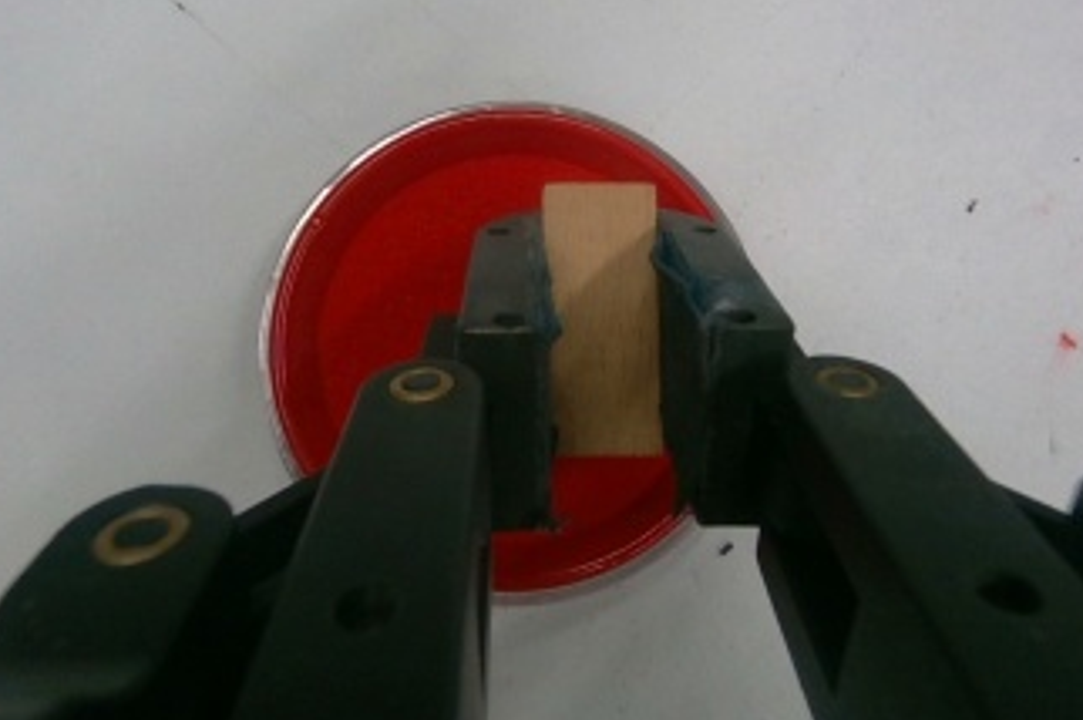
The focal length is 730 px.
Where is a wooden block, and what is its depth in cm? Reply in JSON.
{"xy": [600, 213], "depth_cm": 9.9}
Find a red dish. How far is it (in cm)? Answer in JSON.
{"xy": [455, 173], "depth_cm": 11.8}
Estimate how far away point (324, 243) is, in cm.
11.4
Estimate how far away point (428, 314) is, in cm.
11.6
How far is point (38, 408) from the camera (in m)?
0.122
